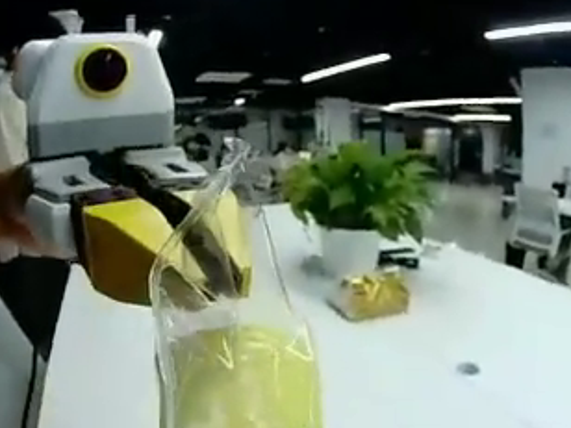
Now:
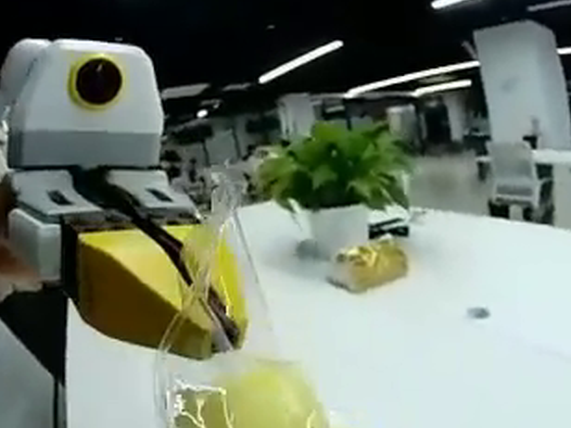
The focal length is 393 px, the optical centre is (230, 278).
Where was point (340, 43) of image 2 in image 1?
[387, 56]
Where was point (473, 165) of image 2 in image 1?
[499, 202]
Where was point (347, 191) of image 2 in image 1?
[363, 216]
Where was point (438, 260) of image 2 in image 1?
[441, 301]
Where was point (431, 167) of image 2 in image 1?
[457, 195]
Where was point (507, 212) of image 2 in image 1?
[522, 257]
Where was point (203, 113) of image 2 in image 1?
[240, 102]
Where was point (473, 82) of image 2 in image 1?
[513, 118]
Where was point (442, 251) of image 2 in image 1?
[447, 291]
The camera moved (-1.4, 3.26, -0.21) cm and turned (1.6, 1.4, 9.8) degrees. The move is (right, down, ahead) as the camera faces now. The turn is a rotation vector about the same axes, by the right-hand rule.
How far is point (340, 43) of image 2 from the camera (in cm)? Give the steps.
In image 1: (387, 56)
Lens distortion: too large to triangulate
Depth by eye ≈ 469.5 cm
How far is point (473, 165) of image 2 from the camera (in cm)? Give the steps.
In image 1: (499, 202)
Lens distortion: too large to triangulate
Depth by eye ≈ 439.9 cm
